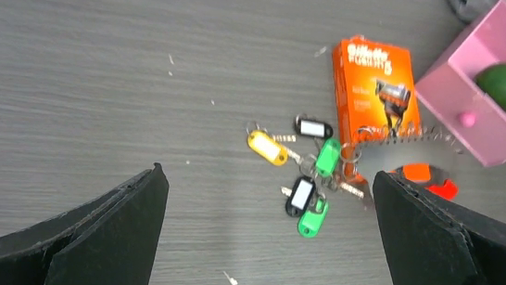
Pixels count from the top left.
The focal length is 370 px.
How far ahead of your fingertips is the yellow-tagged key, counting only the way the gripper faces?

159 millimeters

